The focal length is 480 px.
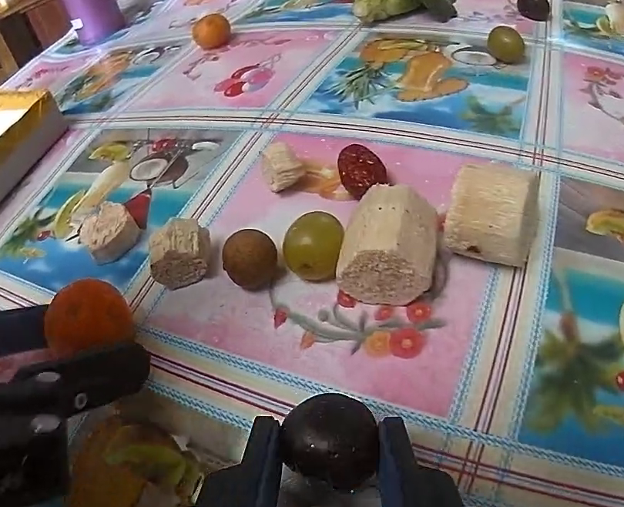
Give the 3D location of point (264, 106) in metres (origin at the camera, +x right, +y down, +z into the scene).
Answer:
(-0.028, -0.088, 0.274)

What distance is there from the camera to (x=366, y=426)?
0.371 feet

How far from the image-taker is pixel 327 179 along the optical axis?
0.711ft

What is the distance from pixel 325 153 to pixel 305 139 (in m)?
0.018

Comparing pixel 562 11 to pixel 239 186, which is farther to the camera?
pixel 562 11

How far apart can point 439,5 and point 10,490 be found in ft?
1.244

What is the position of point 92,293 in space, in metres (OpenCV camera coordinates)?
(-0.081, 0.013, 0.161)

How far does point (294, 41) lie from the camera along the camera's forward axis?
0.345 metres

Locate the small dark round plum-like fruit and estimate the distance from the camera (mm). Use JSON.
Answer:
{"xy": [329, 441], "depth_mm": 109}

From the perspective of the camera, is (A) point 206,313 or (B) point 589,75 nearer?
(A) point 206,313

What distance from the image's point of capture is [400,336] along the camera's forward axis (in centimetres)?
15.6

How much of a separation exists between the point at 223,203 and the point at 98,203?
8.3 cm

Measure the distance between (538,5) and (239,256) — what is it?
315 millimetres

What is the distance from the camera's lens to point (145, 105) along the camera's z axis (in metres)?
0.317

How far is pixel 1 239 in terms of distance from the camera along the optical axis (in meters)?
0.253

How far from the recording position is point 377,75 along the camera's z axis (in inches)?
10.98

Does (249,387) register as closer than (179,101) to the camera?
Yes

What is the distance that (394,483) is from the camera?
88 millimetres
